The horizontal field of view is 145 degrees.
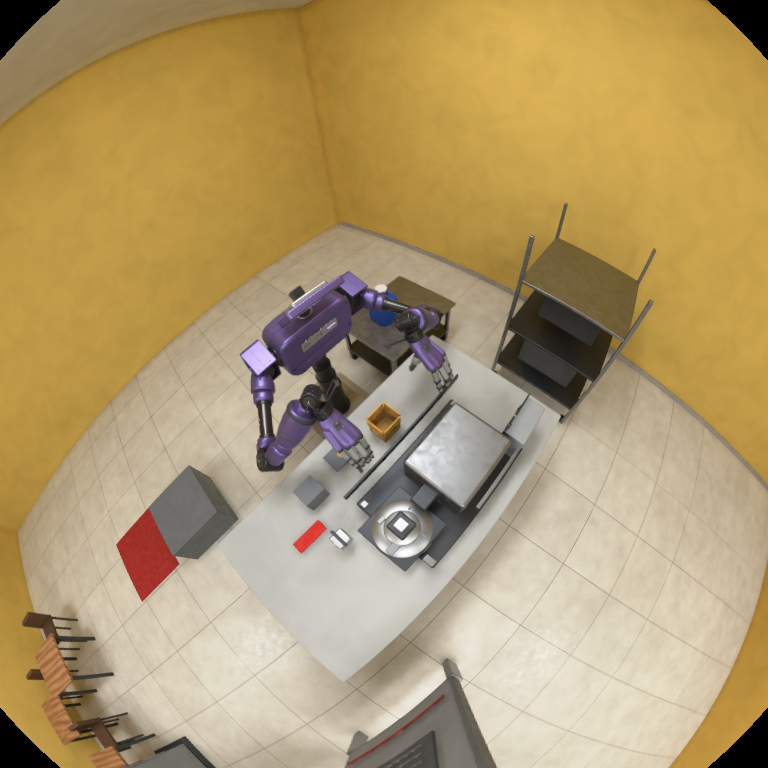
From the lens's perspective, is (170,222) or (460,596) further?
(170,222)

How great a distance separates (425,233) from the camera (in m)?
3.77

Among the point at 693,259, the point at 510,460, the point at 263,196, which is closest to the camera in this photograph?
the point at 510,460

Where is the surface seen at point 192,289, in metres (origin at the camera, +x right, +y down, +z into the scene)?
(-2.676, -1.320, 3.502)

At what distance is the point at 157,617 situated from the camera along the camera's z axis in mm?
1685

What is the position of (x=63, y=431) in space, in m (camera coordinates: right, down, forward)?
(-4.640, 0.688, 2.564)

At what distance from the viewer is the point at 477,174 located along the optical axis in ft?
8.55

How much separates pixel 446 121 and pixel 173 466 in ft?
15.28

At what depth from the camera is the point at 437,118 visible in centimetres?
232.9

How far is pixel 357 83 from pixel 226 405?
421.3cm

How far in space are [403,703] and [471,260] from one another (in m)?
4.67

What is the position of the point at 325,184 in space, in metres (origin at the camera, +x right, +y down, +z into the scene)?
(-0.952, -3.245, 4.122)

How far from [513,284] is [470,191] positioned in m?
1.25

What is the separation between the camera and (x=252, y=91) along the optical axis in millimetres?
2279

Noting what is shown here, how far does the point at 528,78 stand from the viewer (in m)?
1.43

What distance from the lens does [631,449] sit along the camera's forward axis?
88.38 inches

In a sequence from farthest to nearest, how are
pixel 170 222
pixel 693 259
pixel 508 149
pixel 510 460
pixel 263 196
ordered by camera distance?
pixel 263 196 → pixel 170 222 → pixel 508 149 → pixel 693 259 → pixel 510 460

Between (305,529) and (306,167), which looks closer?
(305,529)

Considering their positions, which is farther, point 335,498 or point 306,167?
point 306,167

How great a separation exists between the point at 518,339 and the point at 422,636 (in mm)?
2744

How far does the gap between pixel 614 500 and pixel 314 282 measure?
432.3 cm

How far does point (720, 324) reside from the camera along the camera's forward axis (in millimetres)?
1546

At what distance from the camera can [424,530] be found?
1.31 metres
